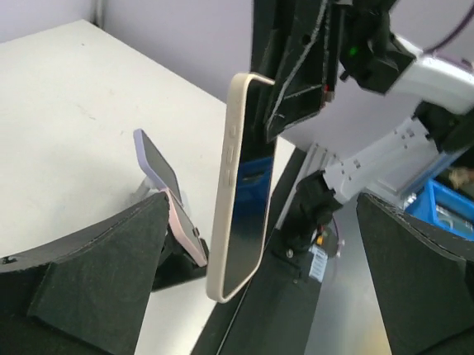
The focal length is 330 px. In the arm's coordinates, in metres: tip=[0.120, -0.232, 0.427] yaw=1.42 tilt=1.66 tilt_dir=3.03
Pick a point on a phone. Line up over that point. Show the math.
Phone: pixel (246, 165)
Spot straight below the gripper: (207, 280)
Error right in the picture ≈ 0.002 m
Error up in the picture ≈ 0.053 m
Picture right, in the arm's axes = (cos(yaw), sin(yaw)) = (cos(1.42), sin(1.42)) = (0.150, 0.989)
Picture up, in the arm's axes = (-sin(yaw), cos(yaw)) = (-0.989, 0.150)
Move = error right * picture right + error up * picture up = 0.002 * (0.150, 0.989) + 0.053 * (-0.989, 0.150) = (-0.052, 0.010) m
New position = tip + move = (0.120, -0.232) + (-0.052, 0.010) = (0.068, -0.222) m
Distance to move = sqrt((-0.052)^2 + 0.010^2) = 0.053 m
Already lined up (within 0.02 m)? 0.053 >= 0.02, so no
